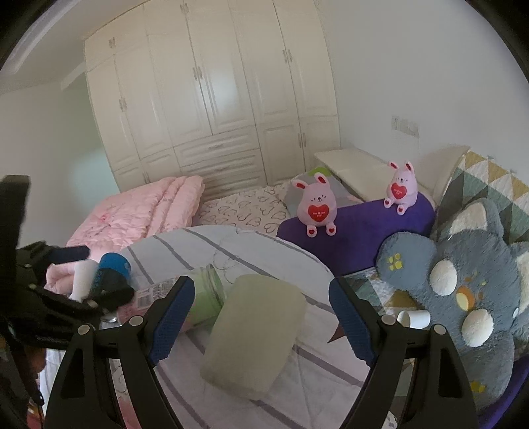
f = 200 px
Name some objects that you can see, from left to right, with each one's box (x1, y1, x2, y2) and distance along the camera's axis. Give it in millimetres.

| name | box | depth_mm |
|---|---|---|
| pink quilt | [46, 176, 204, 294] | 941 |
| beige container | [200, 275, 307, 400] | 140 |
| purple cushion | [277, 193, 435, 277] | 540 |
| pink rabbit toy | [292, 173, 337, 238] | 514 |
| pink rabbit toy | [384, 161, 418, 215] | 512 |
| white cylinder | [397, 310, 431, 329] | 360 |

